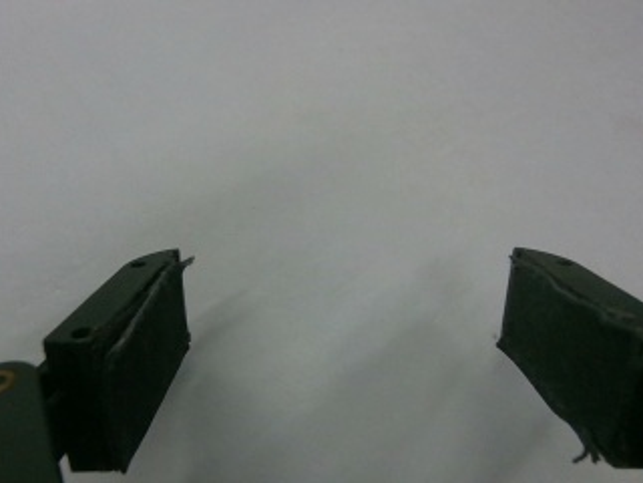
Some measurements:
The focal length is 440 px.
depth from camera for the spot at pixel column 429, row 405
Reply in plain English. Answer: The camera is 0.111 meters from the spot at pixel column 429, row 405.
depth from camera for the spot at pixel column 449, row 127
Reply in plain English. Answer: The camera is 0.168 meters from the spot at pixel column 449, row 127.
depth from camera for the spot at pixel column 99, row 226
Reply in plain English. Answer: The camera is 0.126 meters from the spot at pixel column 99, row 226.
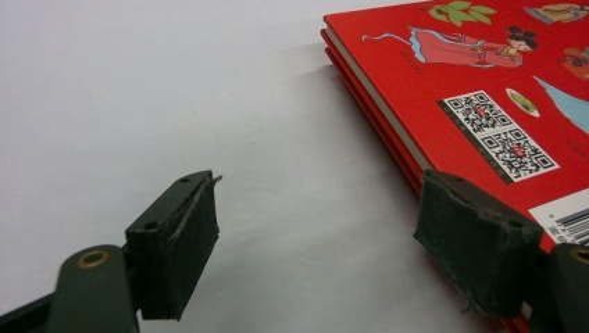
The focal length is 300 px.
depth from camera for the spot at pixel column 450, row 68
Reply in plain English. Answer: The camera is 0.145 meters from the spot at pixel column 450, row 68.
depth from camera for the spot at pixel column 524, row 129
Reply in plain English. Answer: The camera is 0.125 meters from the spot at pixel column 524, row 129.
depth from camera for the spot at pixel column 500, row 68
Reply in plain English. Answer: The camera is 0.147 meters from the spot at pixel column 500, row 68.
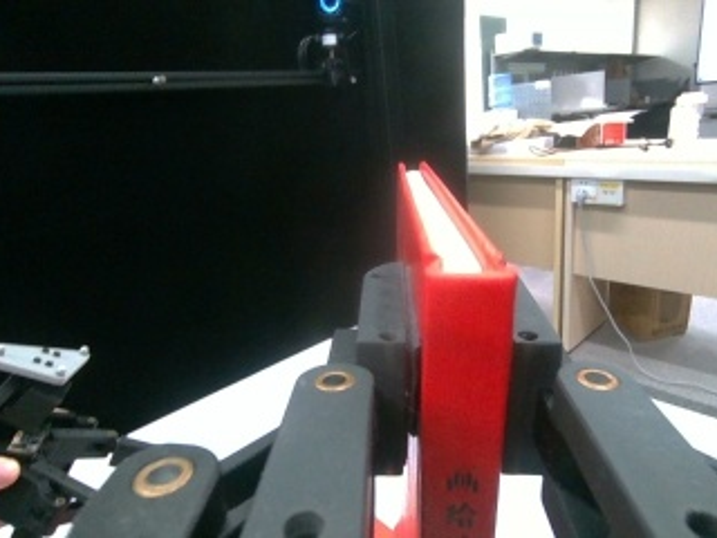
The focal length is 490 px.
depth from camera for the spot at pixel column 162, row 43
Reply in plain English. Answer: The camera is 1.166 meters from the spot at pixel column 162, row 43.
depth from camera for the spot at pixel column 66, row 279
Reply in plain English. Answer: The camera is 1.097 meters from the spot at pixel column 66, row 279.
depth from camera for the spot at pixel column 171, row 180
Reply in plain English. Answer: The camera is 1.215 meters from the spot at pixel column 171, row 180.
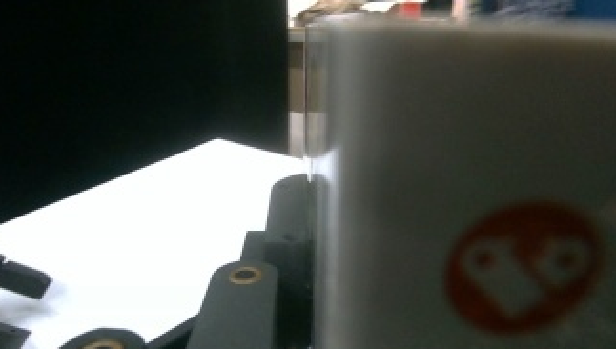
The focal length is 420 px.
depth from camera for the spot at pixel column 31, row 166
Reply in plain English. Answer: The camera is 1.174 meters from the spot at pixel column 31, row 166.
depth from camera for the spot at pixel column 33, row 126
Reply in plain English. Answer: The camera is 1.158 meters from the spot at pixel column 33, row 126.
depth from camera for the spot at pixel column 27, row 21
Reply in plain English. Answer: The camera is 1.099 meters from the spot at pixel column 27, row 21.
